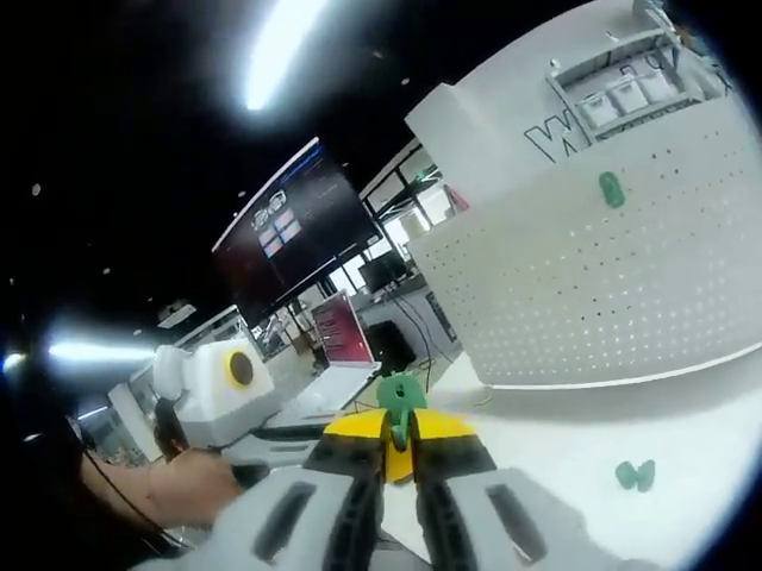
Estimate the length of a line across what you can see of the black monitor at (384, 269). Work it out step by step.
True size ≈ 52.4 cm
Edges: (366, 280), (402, 260)
Size in pixels = √((402 − 366)² + (280 − 260)²) = 41 px
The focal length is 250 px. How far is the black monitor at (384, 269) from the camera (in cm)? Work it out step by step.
Distance from the camera = focal length × true size / size in pixels = 250 × 52.4 / 41 = 319.5 cm
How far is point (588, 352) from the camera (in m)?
0.313
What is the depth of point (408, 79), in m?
1.937
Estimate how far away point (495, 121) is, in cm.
213.3
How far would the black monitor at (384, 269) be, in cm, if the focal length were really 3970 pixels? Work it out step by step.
Distance from the camera = focal length × true size / size in pixels = 3970 × 52.4 / 41 = 5073.9 cm
